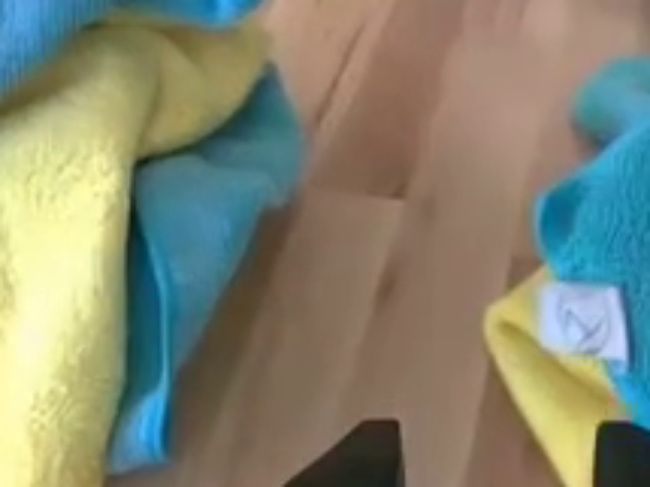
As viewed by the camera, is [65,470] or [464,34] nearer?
[65,470]

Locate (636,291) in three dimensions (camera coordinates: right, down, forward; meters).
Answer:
(0.086, 0.013, 0.263)

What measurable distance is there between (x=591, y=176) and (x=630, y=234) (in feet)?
0.079

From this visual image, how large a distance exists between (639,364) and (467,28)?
0.772 ft

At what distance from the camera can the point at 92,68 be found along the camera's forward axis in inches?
11.65

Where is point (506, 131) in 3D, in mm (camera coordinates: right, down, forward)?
(74, -45, 398)

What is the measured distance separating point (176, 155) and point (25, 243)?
0.058 metres

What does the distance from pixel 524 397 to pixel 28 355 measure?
14.6 centimetres

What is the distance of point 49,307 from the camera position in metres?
0.274

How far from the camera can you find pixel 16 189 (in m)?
0.283

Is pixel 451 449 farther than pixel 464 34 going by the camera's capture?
No

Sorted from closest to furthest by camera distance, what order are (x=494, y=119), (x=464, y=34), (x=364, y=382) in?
(x=364, y=382) → (x=494, y=119) → (x=464, y=34)

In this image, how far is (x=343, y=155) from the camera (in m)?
0.395

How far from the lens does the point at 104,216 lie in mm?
276

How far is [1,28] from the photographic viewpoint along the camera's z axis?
0.280m

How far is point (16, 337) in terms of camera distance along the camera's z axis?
27.6 cm

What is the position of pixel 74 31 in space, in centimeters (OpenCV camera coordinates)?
(-7.0, -5.9, 28.8)

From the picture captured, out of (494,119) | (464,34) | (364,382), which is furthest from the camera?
(464,34)

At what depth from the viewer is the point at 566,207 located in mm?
288

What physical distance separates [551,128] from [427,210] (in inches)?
2.73

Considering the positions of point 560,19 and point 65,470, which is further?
point 560,19

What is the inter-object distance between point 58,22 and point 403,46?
0.195 m

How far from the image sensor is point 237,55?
0.331m
